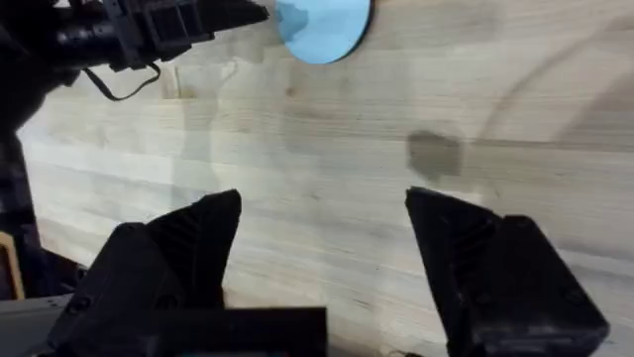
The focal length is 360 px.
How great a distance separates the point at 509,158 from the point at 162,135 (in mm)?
489

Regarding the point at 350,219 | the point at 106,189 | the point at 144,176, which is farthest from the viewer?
the point at 106,189

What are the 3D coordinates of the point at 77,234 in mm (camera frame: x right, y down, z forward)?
(-534, 134, 794)

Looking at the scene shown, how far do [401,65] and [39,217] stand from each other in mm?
955

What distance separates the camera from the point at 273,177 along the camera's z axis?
1.551 feet

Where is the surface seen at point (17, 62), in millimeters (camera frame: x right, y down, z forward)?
(-277, -101, 330)

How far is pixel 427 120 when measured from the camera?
0.36m

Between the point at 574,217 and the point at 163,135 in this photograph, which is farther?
the point at 163,135

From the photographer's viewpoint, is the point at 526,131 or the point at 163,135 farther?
the point at 163,135

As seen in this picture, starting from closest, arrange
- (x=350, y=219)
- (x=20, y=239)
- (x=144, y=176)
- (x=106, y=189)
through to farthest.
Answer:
(x=350, y=219) → (x=144, y=176) → (x=106, y=189) → (x=20, y=239)

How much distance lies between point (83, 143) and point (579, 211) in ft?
2.61

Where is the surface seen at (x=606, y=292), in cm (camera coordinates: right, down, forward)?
(24.2, 10.1, 30.7)

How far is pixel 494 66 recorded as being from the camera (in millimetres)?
317

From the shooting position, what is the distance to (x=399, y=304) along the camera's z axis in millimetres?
413

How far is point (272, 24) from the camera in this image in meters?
0.43

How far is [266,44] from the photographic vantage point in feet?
1.44

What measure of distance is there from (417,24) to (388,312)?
0.31 meters

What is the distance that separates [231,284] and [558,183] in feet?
1.48

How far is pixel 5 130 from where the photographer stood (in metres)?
0.34

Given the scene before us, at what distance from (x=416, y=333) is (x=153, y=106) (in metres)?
0.50

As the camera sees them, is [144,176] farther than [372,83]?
Yes

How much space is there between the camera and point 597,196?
0.30m

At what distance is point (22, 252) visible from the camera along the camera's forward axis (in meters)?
1.22
